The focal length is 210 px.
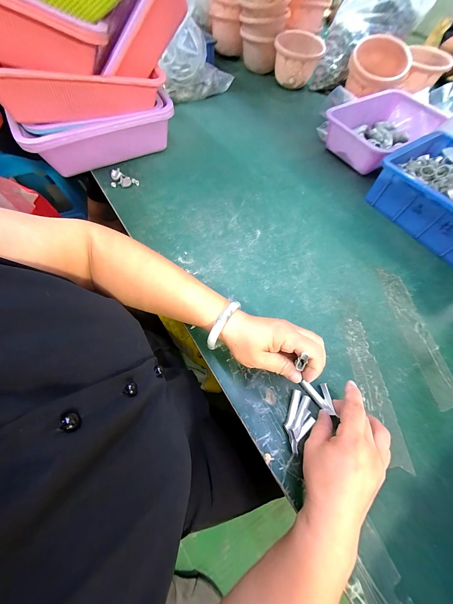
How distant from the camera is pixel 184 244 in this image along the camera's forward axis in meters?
0.401

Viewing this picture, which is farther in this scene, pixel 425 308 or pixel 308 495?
pixel 425 308

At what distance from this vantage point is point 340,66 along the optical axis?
0.656 m

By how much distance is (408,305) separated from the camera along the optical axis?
365 millimetres

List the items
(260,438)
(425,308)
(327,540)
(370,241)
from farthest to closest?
(370,241)
(425,308)
(260,438)
(327,540)

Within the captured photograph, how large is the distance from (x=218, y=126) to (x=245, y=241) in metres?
0.405

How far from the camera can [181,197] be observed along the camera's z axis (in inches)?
18.01

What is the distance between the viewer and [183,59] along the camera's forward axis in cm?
58.4

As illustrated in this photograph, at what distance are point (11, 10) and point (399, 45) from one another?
888 millimetres

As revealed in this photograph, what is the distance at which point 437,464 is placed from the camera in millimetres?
264

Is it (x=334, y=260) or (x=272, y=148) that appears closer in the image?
(x=334, y=260)

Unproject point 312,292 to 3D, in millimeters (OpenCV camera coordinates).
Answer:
(148, -17, 369)

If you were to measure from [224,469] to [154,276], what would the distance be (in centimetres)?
39.2

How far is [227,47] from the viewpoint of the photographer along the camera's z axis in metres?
0.750

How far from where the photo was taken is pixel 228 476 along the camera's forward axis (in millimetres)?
405

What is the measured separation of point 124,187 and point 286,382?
1.632ft

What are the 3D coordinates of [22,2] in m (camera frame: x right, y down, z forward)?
(-0.249, -0.365, 0.260)

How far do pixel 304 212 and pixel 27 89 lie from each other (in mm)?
512

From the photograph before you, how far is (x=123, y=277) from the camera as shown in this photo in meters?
0.249

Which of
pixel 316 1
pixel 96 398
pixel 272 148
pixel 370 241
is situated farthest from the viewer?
pixel 316 1

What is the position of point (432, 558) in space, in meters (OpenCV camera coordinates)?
(0.221, 0.275, 0.228)

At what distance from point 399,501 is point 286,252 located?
37.4 centimetres

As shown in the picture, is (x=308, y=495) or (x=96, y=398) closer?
(x=96, y=398)
